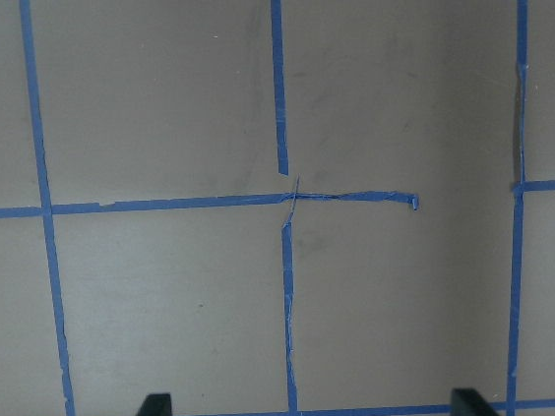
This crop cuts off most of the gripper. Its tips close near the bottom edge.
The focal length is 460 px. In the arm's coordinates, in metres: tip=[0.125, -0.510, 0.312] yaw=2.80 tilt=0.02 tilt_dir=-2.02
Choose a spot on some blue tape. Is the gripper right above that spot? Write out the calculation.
Blue tape: pixel (41, 154)
Going straight down, the gripper lands at: (288, 266)
Gap right in the image ≈ -0.247 m
Gap up in the image ≈ 0.122 m
Image right, in the arm's axes = (cos(yaw), sin(yaw)) = (cos(2.80), sin(2.80)) = (-0.942, 0.335)
Image up, in the arm's axes = (-sin(yaw), cos(yaw)) = (-0.335, -0.942)
Move = gap right × image right + gap up × image up = -0.247 × (-0.942, 0.335) + 0.122 × (-0.335, -0.942) = (0.192, -0.198) m
Target = tip + move = (0.125, -0.510) + (0.192, -0.198) = (0.317, -0.708) m
Length of the move = √(0.192² + (-0.198)²) = 0.276 m
Lined up (within 0.02 m)? 0.276 ≥ 0.02, so no
